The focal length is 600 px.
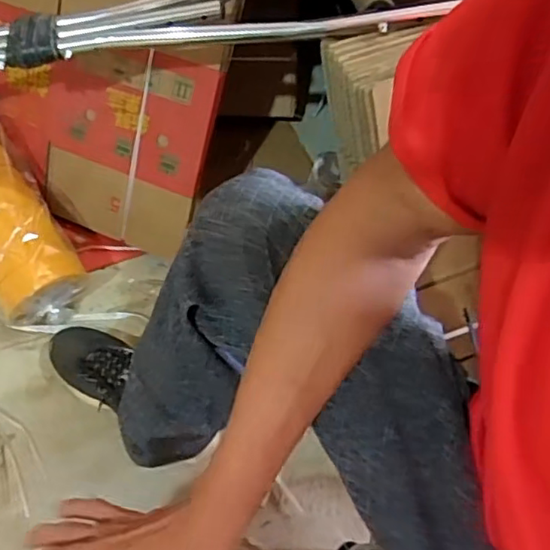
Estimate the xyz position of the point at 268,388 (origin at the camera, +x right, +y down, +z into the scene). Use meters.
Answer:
(-0.007, 0.078, 0.429)

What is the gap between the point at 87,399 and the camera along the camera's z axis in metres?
0.854

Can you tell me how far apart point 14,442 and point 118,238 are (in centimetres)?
34.6

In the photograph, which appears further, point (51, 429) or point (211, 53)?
point (51, 429)

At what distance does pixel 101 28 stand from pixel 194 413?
458 mm

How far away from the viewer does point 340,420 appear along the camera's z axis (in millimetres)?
489

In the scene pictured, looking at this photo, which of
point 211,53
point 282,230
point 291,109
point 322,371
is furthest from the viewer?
point 291,109

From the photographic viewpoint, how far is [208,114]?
81.8cm

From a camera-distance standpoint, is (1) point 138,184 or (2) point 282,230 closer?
(2) point 282,230

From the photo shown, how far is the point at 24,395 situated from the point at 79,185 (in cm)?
33.2

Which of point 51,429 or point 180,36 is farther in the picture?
point 51,429

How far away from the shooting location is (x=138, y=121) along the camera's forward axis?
83.9cm

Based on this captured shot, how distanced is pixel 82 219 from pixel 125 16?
0.390 metres

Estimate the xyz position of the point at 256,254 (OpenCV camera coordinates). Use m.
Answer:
(-0.016, -0.017, 0.471)

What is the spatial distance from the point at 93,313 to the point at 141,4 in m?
0.474

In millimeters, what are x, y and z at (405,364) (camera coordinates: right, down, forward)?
(97, 67, 485)

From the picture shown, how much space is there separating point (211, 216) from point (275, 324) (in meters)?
0.109

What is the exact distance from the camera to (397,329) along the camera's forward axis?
0.488m

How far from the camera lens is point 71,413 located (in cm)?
85.0

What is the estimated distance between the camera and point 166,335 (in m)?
0.614

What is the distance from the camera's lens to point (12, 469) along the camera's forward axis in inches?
31.94

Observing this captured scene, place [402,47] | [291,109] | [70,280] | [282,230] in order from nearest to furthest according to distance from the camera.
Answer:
[282,230]
[402,47]
[70,280]
[291,109]

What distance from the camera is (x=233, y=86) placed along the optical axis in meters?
1.024
